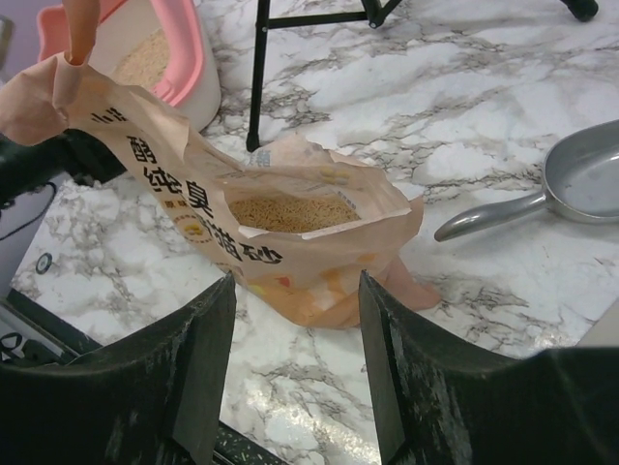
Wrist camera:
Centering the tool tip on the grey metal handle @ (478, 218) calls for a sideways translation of 14.5 cm right.
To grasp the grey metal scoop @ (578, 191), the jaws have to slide right.
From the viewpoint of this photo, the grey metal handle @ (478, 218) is 31.4 cm away.
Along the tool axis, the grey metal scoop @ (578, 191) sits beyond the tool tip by 15.8 cm.
